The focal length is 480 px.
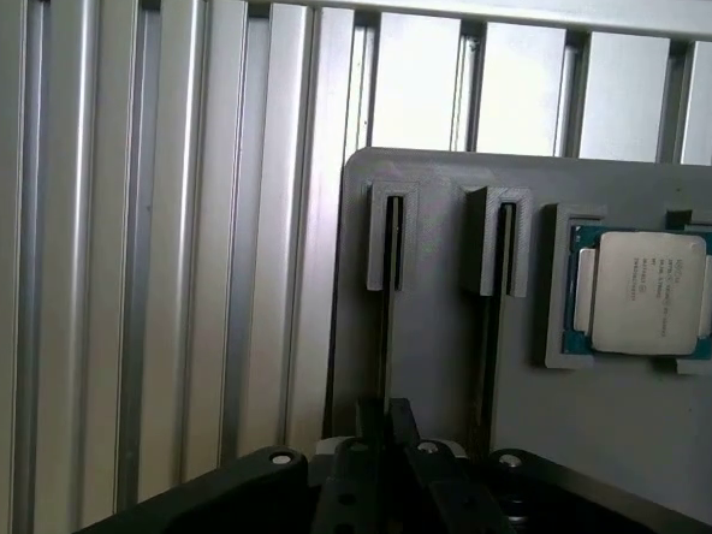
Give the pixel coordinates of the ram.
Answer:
(384, 332)

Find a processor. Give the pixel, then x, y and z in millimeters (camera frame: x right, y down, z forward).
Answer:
[640,291], at (97, 8, 162)

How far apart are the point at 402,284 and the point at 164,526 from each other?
9.8cm

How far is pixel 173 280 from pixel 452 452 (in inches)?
4.71

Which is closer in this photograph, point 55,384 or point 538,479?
point 538,479

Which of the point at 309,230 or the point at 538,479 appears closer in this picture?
the point at 538,479

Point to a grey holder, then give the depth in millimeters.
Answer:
(441, 381), 174 millimeters

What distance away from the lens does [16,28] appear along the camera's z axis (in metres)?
0.17

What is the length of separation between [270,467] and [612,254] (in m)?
0.13

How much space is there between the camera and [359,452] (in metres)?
0.11

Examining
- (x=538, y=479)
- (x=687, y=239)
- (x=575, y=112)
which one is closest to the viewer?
(x=538, y=479)

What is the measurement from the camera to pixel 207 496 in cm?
8.6

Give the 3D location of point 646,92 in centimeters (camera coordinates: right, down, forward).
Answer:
(11.0, -6.7, 18.2)

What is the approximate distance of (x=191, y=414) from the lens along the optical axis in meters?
0.18

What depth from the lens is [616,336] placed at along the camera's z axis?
0.533 feet

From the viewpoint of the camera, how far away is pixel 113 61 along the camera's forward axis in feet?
0.57

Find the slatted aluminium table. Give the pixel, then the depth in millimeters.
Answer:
(178, 285), 178 millimeters

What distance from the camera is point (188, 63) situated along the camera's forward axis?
0.17 meters

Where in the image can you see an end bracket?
[392, 236]

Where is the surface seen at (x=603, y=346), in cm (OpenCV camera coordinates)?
(8.5, 2.7, 16.3)

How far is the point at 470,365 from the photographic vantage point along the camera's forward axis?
175mm

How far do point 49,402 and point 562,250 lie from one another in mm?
197
